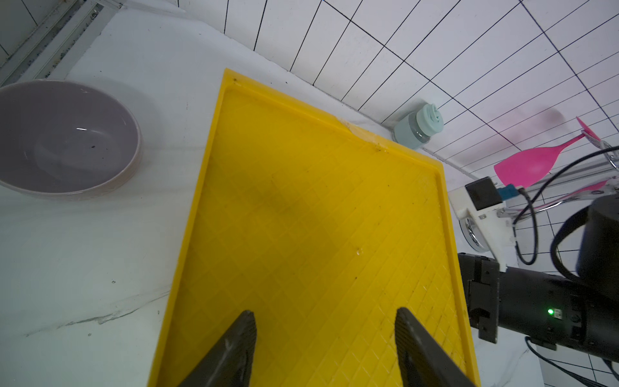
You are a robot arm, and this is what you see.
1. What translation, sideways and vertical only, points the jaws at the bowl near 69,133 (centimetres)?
28.3 centimetres left / 3.5 centimetres up.
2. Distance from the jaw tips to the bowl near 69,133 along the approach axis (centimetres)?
About 18.6 centimetres.
